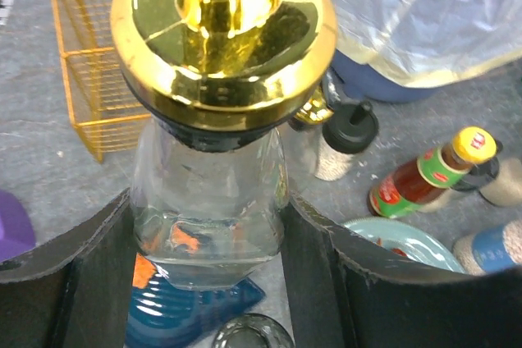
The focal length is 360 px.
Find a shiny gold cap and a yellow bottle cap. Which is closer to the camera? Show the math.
Shiny gold cap: pixel (223, 17), depth ≈ 6.6 cm
Yellow bottle cap: pixel (474, 146), depth ≈ 31.5 cm
Depths: 6.6 < 31.5
Answer: shiny gold cap
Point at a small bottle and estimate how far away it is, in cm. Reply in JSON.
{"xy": [351, 126], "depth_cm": 41.1}
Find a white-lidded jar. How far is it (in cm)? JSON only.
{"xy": [518, 243], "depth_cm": 36.3}
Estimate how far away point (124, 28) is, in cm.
7.0
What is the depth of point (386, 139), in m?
0.53
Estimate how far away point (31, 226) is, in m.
0.46
